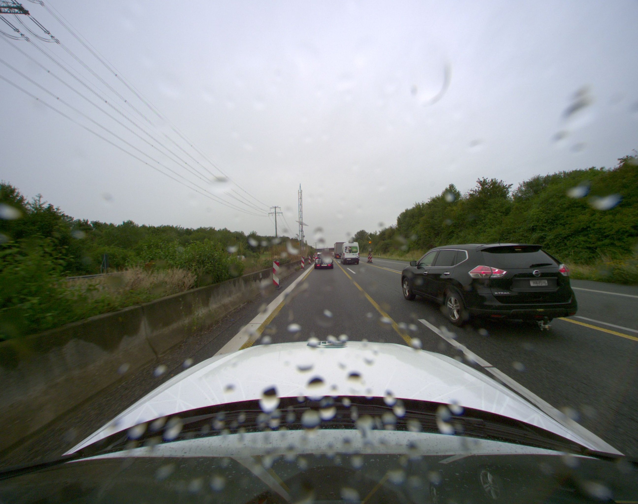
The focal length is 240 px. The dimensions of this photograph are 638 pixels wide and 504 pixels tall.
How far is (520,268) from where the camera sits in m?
3.77

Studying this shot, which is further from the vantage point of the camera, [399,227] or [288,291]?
[399,227]

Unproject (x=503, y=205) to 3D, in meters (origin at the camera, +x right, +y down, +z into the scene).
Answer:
(20.16, -5.02, 26.72)

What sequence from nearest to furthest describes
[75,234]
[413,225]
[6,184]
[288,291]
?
[288,291] → [75,234] → [6,184] → [413,225]

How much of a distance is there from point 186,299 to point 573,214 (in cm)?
2435

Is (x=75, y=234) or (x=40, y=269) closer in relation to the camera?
(x=40, y=269)

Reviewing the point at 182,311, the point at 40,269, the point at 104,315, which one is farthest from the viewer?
the point at 182,311

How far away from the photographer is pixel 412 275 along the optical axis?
705 cm

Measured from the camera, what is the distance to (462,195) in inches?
1422

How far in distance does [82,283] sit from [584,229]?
24.1 metres

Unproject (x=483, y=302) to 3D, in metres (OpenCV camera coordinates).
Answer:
(2.65, 0.85, 3.97)

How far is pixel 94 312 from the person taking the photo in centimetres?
282

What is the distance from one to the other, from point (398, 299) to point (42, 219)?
29.5 metres

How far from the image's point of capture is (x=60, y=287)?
2.74 m

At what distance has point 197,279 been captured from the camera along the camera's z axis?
5.37 m

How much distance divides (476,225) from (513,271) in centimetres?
3071

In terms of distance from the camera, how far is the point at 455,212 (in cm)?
3437

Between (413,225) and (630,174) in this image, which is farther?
(413,225)

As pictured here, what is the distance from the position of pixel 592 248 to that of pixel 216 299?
2165 cm

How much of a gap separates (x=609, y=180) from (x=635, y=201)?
126 inches

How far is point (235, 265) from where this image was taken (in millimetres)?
7340

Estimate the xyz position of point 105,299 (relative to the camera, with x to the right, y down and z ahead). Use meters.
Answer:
(-2.64, 0.58, 2.90)

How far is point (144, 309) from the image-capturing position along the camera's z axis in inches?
139
